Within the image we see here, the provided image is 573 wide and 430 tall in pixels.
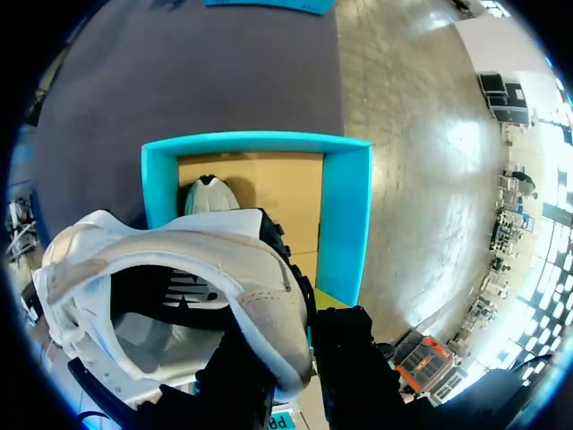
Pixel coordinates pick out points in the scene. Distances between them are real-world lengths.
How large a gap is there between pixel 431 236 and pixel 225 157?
2412mm

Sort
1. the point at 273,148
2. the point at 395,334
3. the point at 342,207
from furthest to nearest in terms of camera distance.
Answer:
the point at 395,334 > the point at 342,207 > the point at 273,148

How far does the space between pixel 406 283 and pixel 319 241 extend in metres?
2.12

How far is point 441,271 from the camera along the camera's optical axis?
7.626ft

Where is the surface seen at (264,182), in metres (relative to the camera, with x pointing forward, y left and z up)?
(0.338, 0.064, 0.070)

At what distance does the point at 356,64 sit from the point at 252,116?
4.701 ft

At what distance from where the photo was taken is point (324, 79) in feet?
1.06

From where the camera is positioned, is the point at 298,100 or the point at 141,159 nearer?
the point at 141,159

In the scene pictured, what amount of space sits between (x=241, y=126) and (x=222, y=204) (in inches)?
5.97

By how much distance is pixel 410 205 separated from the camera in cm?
161.7

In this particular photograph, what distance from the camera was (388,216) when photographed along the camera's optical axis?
60.15 inches

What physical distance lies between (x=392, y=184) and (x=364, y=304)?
121.4 cm

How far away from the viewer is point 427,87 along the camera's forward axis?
4.538 ft

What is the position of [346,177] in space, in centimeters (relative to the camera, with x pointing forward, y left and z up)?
(30.2, -7.8, 7.1)

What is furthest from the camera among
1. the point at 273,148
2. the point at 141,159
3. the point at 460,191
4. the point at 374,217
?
the point at 460,191

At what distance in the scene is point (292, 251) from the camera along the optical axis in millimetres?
392

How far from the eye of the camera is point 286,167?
34.4 cm

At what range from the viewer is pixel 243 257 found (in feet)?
0.28

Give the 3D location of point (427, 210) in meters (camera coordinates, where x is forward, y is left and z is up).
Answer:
(1.753, -1.432, 0.104)

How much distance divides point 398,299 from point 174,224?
2518mm

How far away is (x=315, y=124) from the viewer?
0.35 metres

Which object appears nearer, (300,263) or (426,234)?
(300,263)
